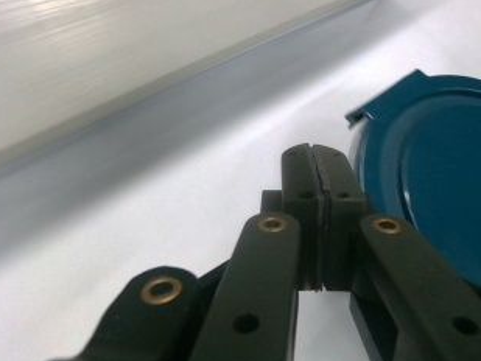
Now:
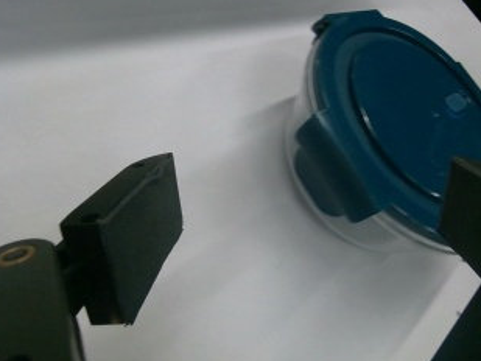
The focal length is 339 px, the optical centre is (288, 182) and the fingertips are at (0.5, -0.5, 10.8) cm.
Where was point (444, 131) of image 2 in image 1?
out of view
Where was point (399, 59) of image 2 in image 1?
[455, 133]
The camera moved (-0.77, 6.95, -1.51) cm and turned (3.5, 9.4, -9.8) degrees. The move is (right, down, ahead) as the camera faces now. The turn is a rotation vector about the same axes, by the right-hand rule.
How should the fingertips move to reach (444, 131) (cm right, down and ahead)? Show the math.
Same point in image 1: out of view, so can't triangulate
Depth ≈ 18.5 cm
Right of the camera = (x - centre x) · depth / focal length = (444 - 288) · 18.5 / 339 = 8.5 cm
Down from the camera = (y - centre y) · depth / focal length = (131 - 182) · 18.5 / 339 = -2.8 cm
From the fingertips = (right, down, depth) - fingertips = (8.5, -2.8, 18.5) - (0.5, -0.5, 10.8) = (8.0, -2.3, 7.7) cm
Is that point where the fingertips would close? no
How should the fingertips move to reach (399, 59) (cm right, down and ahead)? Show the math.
Same point in image 1: (455, 133)
Lens distortion: small
Corrected for the turn = (455, 133) rotated by (-3.5, -9.4, 9.8) degrees = (394, 179)
Parallax in y = 179 - 59 = 120 px
Pixels from centre = 179 - 182 = -3 px
Depth = (focal length · move down - pixels from centre · move ahead) / parallax = (339 · 6.95 - (-3) · (-1.51)) / 120 = (2356.05 - 4.53) / 120 = 2351.52 / 120 = 19.6 cm
Right of the camera = (x - centre x) · depth / focal length = (399 - 288) · 19.6 / 339 = 6.4 cm
Down from the camera = (y - centre y) · depth / focal length = (59 - 182) · 19.6 / 339 = -7.1 cm
From the fingertips = (right, down, depth) - fingertips = (6.4, -7.1, 19.6) - (0.5, -0.5, 10.8) = (5.9, -6.6, 8.8) cm
Is that point where the fingertips would close? no
